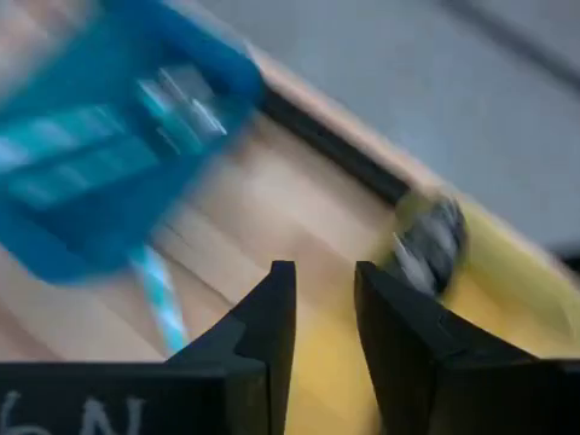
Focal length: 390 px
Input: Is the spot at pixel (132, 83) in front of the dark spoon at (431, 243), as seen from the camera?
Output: no
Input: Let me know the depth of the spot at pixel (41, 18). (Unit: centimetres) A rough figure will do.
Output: 33cm
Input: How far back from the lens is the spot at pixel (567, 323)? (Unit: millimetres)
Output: 223mm
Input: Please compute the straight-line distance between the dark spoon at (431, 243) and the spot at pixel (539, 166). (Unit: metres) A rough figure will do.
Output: 1.22m
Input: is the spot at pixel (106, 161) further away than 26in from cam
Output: no
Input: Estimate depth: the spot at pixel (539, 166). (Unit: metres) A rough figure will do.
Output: 1.22m
